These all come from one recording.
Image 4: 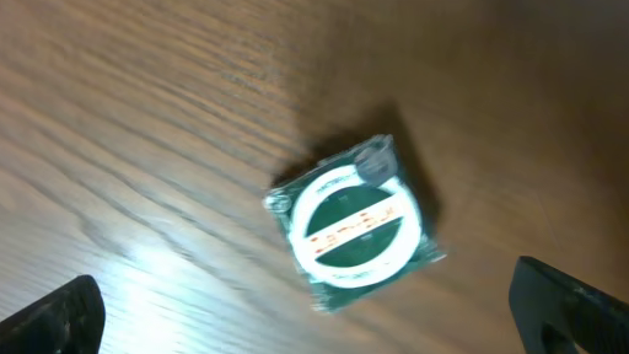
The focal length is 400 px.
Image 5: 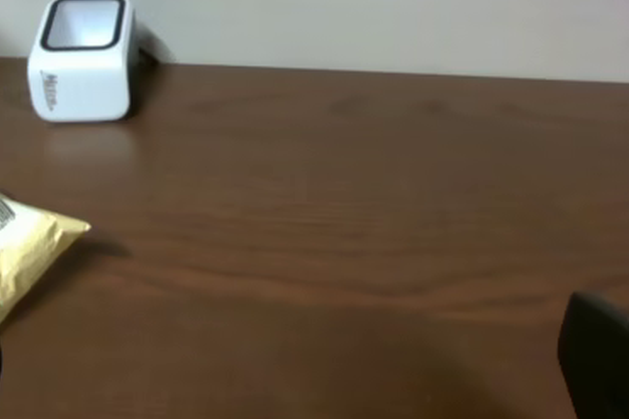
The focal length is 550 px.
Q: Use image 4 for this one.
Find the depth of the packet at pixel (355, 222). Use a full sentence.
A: The z-distance from the camera to the packet at pixel (355, 222) is 174 mm.
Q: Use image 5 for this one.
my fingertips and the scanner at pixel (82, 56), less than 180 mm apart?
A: No
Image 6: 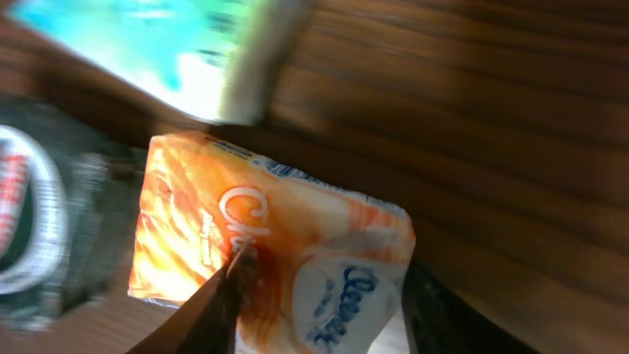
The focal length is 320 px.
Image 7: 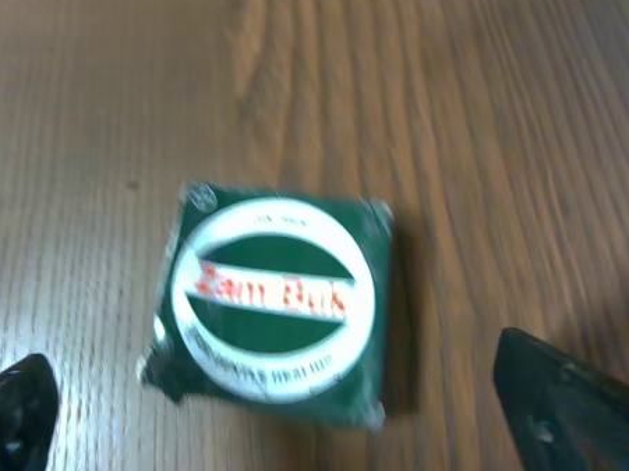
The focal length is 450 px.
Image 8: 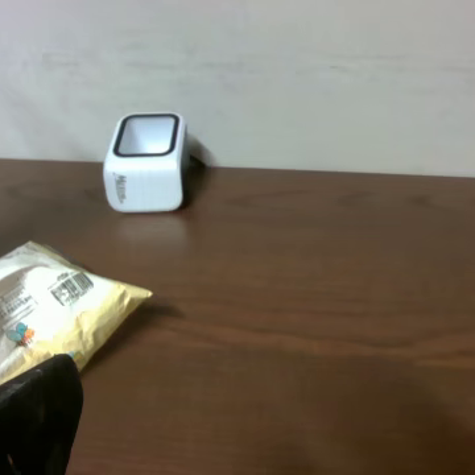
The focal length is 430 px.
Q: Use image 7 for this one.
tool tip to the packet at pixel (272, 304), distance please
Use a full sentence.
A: The packet at pixel (272, 304) sits 30 mm from the gripper's fingertips.
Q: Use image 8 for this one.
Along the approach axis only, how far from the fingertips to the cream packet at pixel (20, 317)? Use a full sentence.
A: For the fingertips to be even with the cream packet at pixel (20, 317), the arm must advance 170 mm.
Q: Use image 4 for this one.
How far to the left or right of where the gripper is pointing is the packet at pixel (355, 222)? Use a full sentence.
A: The side-to-side move that centers the gripper on the packet at pixel (355, 222) is 25 mm right.
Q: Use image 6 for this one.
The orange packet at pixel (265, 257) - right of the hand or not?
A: No
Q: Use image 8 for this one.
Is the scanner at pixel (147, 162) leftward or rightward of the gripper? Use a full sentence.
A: The scanner at pixel (147, 162) is positioned to the gripper's left.
